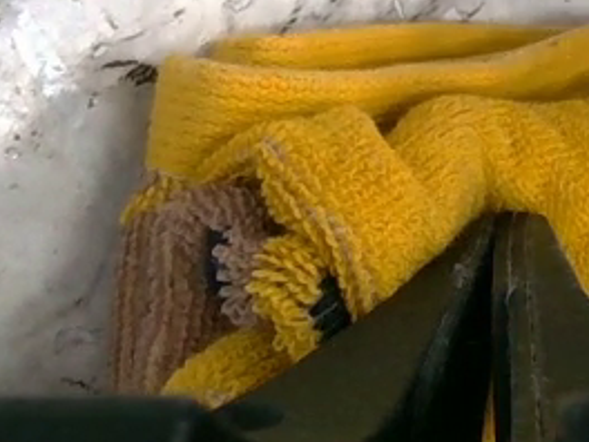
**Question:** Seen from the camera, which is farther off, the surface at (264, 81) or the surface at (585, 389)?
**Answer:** the surface at (264, 81)

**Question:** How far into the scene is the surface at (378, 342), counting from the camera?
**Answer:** about 0.095 meters

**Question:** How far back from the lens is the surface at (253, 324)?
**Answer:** about 0.122 meters

